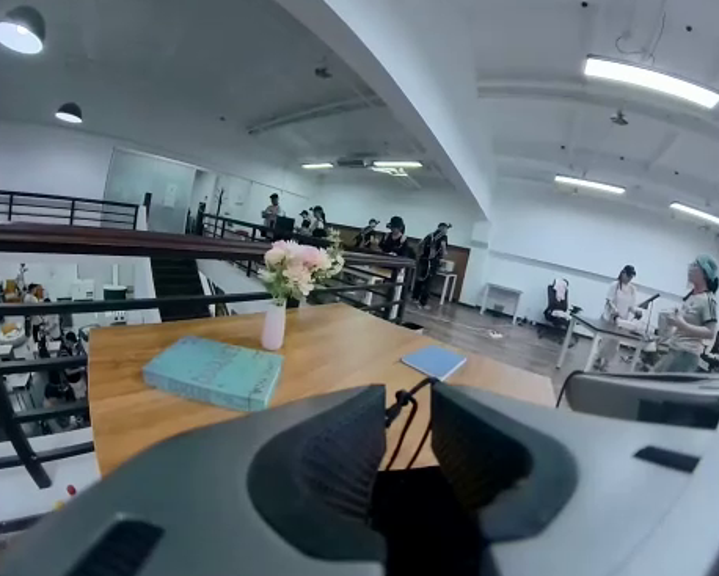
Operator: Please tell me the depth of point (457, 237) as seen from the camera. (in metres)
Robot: Roughly 5.020 m.
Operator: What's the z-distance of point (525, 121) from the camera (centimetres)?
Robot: Roughly 246.3 cm.
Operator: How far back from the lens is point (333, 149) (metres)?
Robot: Roughly 5.228 m.
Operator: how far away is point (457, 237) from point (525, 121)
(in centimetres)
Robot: Roughly 288.2 cm.
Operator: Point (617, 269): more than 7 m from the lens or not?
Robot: No.
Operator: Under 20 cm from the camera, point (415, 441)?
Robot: No.
